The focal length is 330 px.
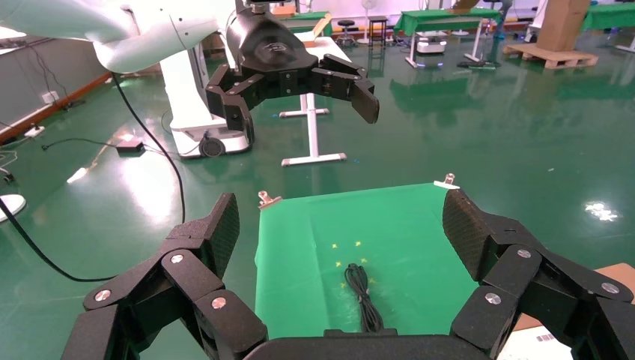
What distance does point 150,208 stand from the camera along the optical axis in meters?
1.25

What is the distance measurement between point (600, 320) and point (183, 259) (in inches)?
4.45

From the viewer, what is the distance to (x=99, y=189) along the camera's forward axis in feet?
4.54

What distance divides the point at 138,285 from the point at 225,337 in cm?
3.5

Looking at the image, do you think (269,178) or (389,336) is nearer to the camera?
(389,336)

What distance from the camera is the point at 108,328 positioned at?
7.5 centimetres

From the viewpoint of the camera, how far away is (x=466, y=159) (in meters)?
1.40

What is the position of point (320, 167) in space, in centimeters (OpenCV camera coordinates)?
(0.5, -7.0, 142.7)

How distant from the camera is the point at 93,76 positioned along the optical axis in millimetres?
3145

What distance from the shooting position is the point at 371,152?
1.52 metres

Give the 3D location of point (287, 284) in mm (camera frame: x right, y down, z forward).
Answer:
(-58, 185, 601)

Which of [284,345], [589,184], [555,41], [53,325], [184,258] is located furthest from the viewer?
[555,41]

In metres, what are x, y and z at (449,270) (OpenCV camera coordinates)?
(0.246, 0.164, 0.616)

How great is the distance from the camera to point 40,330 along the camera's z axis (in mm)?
770

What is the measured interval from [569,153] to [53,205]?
2147 millimetres

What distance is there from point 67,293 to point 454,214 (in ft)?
3.49

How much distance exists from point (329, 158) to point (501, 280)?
1.38 metres

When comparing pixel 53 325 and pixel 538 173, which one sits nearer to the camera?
pixel 53 325

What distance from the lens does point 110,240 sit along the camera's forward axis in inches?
43.16

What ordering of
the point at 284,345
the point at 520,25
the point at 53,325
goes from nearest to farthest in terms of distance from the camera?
the point at 284,345 < the point at 53,325 < the point at 520,25

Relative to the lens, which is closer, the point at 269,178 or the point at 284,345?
the point at 284,345

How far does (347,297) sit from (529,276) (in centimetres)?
51.5

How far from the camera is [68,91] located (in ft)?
9.25
